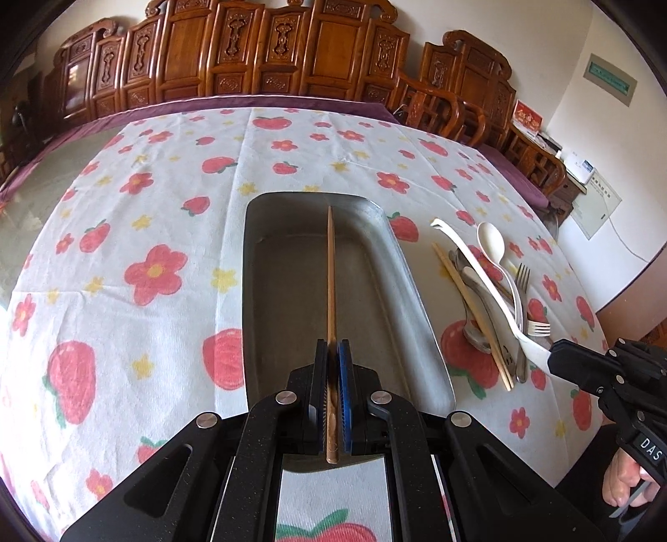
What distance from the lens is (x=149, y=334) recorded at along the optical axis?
0.550 feet

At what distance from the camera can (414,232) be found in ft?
0.999

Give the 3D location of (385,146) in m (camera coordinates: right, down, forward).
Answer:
(0.104, -0.271, 0.449)

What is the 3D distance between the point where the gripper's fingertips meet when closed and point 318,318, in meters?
0.081

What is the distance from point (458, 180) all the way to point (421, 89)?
661 millimetres

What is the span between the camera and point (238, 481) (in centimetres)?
4.3

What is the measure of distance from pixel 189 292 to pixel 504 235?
46.1cm

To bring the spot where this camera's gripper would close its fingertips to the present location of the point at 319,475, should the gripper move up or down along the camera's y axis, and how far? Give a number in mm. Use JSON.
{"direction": "down", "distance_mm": 96}

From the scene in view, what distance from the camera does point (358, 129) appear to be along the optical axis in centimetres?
48.1

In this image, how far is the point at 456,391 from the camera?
0.639 ft

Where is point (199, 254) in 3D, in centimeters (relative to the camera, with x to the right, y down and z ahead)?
(-12.8, -2.8, 22.2)

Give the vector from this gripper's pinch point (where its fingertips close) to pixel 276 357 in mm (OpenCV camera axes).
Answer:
(-42, 20, 53)

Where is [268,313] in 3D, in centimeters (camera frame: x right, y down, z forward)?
(-5.2, 2.4, 20.2)

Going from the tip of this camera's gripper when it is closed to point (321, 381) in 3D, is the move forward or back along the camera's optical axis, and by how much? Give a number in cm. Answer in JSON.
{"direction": "back", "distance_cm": 4.1}

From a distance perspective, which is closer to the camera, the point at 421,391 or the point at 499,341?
the point at 421,391

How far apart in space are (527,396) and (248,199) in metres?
0.393

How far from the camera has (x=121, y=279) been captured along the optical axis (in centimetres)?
18.6

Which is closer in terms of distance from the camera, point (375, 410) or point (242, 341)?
point (375, 410)

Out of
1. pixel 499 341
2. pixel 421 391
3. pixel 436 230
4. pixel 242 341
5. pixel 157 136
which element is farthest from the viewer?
pixel 157 136

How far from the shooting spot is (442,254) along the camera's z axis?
28.4 centimetres

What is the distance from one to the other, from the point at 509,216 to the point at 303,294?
457 mm

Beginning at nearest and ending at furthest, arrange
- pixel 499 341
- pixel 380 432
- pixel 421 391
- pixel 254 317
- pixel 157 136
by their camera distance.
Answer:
1. pixel 380 432
2. pixel 421 391
3. pixel 254 317
4. pixel 499 341
5. pixel 157 136

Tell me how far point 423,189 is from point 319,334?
0.303 meters

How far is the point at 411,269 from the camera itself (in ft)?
0.873

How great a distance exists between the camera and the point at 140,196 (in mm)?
250

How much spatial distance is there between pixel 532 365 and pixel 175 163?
553 mm

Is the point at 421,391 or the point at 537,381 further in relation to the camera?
the point at 537,381
